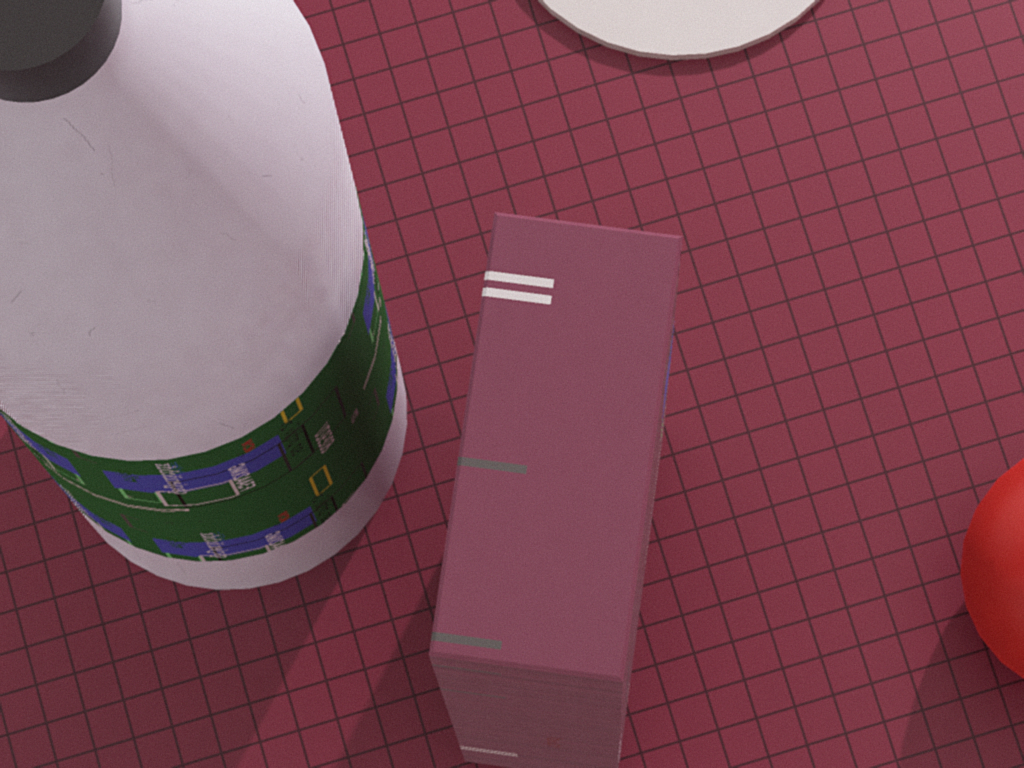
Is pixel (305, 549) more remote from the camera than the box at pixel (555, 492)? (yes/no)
yes
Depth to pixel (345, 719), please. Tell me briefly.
In this image, the depth of pixel (345, 719) is roughly 78.6cm.
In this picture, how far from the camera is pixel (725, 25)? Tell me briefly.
The camera sees pixel (725, 25) at a depth of 82.0cm.
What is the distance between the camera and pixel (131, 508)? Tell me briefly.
The estimated depth of pixel (131, 508) from the camera is 69.7cm.
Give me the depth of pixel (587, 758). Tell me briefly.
Pixel (587, 758) appears at a camera distance of 74.0cm.
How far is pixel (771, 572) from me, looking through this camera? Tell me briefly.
The camera is separated from pixel (771, 572) by 79.2cm.
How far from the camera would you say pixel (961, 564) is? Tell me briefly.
The camera sees pixel (961, 564) at a depth of 76.6cm.
